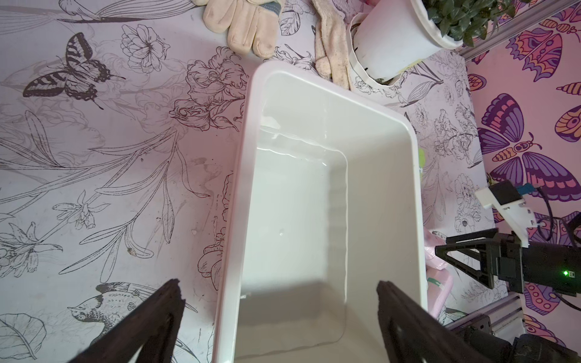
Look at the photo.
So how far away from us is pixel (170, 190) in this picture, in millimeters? ~255 mm.
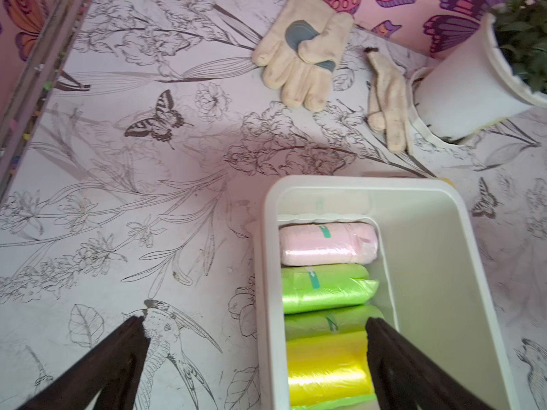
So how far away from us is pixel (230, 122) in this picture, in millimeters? ~342 mm.
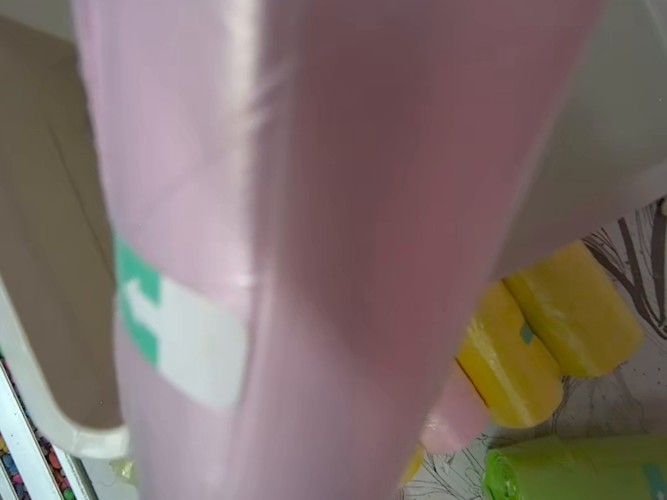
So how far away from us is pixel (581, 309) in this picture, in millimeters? ~296 mm.
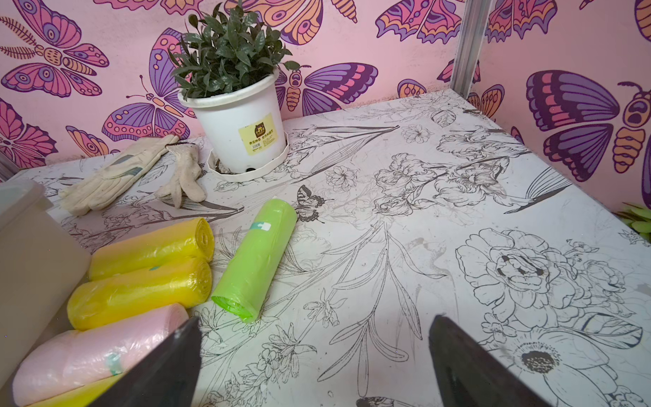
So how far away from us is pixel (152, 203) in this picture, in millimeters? ~418 mm.
